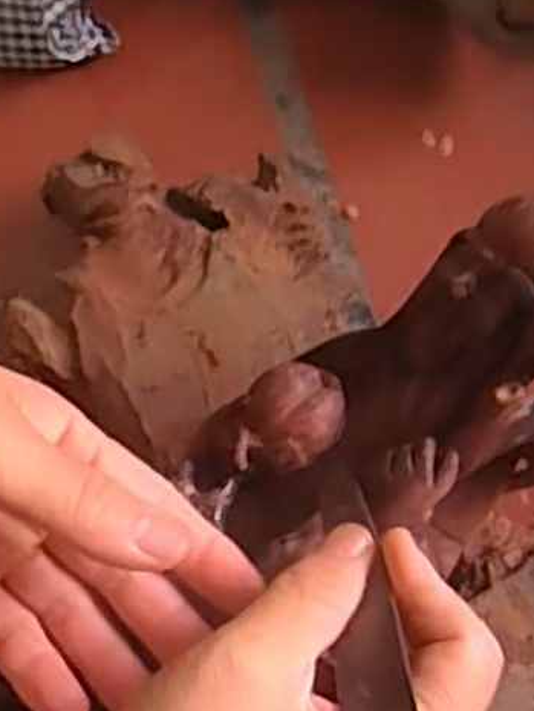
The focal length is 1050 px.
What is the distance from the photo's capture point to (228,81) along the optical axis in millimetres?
610

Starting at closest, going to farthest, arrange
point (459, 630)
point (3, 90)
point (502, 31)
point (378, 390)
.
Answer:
point (459, 630)
point (378, 390)
point (502, 31)
point (3, 90)

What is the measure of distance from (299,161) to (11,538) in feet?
1.09

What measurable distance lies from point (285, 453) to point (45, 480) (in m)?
0.08

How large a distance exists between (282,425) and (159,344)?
135mm

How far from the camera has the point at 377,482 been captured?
0.32 m

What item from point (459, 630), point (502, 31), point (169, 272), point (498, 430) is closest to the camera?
point (459, 630)

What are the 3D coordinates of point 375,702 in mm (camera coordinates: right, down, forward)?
(25, 81, 239)

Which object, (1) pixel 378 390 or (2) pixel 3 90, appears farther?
(2) pixel 3 90

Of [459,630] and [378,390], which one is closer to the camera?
[459,630]

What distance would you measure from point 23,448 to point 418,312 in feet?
0.44

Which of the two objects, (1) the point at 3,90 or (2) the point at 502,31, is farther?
(1) the point at 3,90

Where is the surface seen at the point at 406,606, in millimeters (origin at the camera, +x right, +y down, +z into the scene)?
(35, 64, 262)

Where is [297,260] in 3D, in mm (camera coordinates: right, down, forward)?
(14, -43, 475)

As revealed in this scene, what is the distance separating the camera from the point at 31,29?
0.60 m

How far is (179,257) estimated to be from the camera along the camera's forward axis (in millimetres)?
469

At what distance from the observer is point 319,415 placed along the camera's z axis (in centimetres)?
32.7

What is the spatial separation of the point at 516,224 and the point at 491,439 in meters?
0.07

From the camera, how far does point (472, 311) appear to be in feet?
1.05

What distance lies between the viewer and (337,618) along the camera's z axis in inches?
10.25

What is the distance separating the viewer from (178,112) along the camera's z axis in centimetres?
60.6

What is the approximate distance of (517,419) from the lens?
0.30 meters

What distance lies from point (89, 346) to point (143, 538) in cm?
19.4
